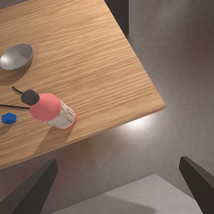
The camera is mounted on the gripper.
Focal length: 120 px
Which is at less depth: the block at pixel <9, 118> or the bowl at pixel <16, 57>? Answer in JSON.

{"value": "block"}

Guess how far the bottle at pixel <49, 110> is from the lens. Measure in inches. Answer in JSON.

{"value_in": 10.8}

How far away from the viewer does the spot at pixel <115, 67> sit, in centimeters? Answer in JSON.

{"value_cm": 44.3}

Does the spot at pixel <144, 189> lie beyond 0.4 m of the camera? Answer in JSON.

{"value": true}

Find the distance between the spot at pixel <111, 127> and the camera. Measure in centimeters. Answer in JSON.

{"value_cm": 37.1}

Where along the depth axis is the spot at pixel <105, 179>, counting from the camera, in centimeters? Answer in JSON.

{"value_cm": 112.3}

